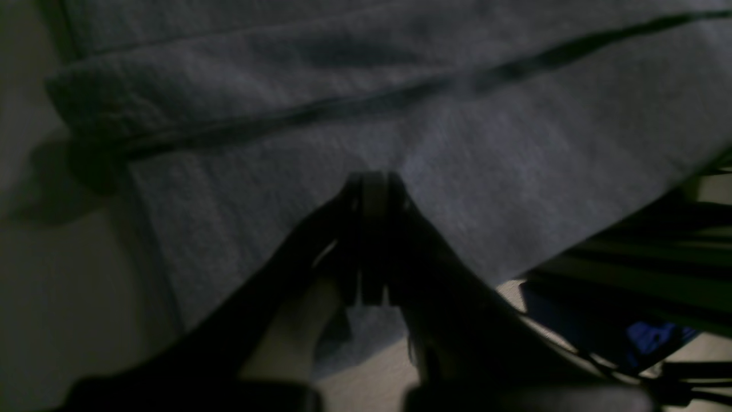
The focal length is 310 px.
Input: What is the depth value of the spot at 644,341?
Output: 161 millimetres
